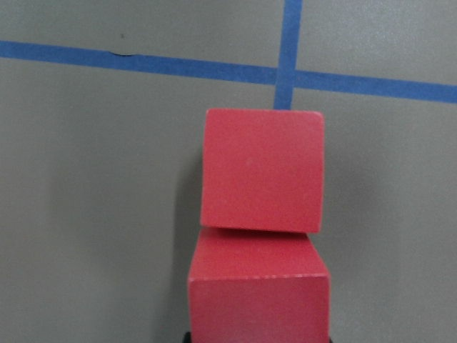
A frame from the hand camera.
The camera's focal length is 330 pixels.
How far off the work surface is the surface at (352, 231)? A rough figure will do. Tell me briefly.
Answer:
Its height is 0 cm.
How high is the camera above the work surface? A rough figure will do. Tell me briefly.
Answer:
The camera is at 19 cm.
